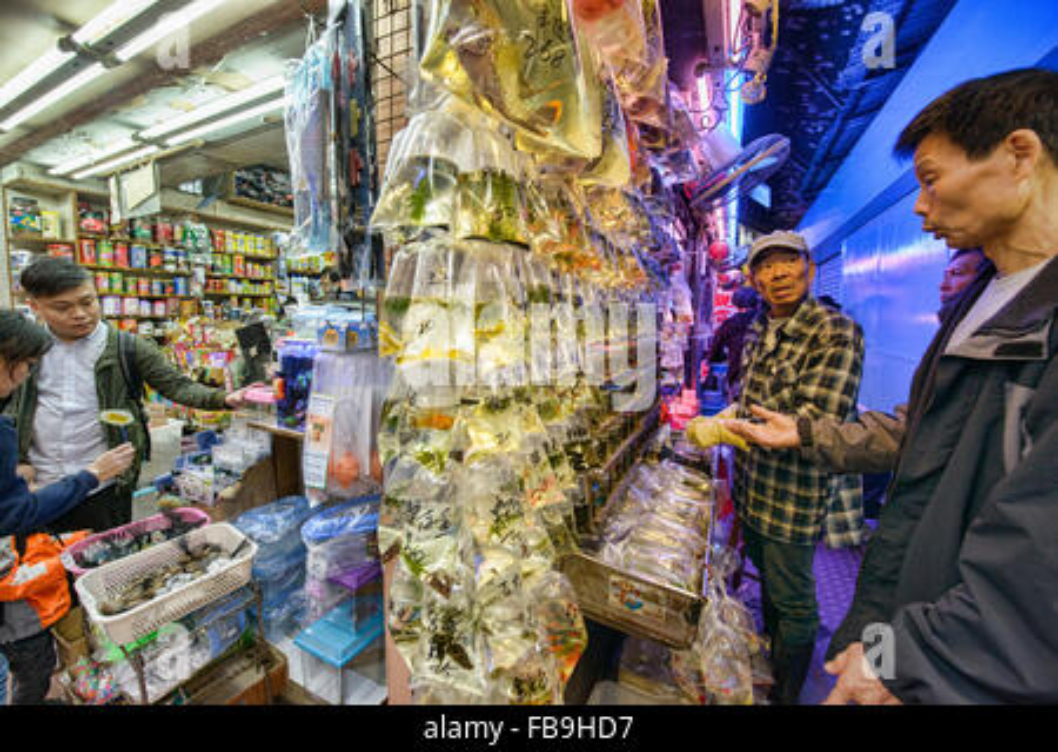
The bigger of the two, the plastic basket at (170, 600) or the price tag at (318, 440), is the plastic basket.
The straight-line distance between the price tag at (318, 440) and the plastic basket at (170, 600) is 0.443 m.
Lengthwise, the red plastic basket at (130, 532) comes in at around 0.398 m.
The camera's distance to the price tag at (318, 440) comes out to 1.021 m.
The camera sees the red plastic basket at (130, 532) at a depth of 1.231 m.
